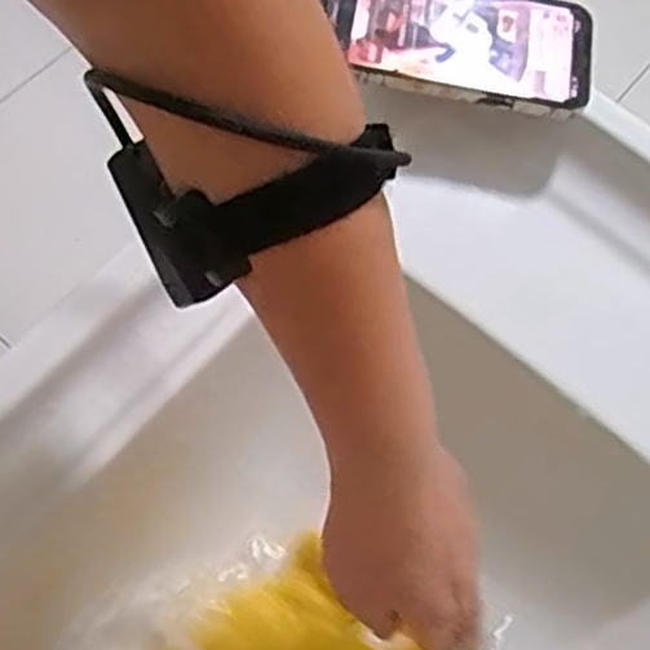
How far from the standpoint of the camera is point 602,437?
1.581 feet

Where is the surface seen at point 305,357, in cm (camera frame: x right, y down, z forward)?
(-0.8, 1.2, 31.3)

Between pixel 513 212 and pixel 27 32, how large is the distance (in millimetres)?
1134

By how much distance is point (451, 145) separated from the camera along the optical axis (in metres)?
0.526

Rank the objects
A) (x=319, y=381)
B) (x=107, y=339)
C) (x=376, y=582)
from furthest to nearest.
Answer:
1. (x=107, y=339)
2. (x=376, y=582)
3. (x=319, y=381)

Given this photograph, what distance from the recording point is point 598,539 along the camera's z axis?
19.67 inches

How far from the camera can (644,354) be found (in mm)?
523

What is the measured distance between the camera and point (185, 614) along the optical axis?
0.499 meters

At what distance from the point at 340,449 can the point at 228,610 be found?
226 millimetres

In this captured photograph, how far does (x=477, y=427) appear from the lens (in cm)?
51.6

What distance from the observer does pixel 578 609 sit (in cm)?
50.9

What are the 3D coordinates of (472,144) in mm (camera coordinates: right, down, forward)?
(87, -108, 525)

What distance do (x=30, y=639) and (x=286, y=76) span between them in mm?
345

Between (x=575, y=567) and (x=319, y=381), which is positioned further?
(x=575, y=567)

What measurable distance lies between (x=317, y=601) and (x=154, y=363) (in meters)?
0.180

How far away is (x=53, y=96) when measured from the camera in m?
1.149

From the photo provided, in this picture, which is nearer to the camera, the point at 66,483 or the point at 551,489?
the point at 66,483

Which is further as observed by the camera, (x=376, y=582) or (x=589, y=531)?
(x=589, y=531)

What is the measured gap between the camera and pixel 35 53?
140.3cm

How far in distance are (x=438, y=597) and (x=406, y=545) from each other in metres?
0.041

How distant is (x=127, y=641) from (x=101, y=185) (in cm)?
84.3

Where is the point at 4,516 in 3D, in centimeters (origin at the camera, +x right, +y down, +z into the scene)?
(-16.9, 10.1, 43.2)

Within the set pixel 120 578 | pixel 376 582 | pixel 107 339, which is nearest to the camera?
pixel 376 582
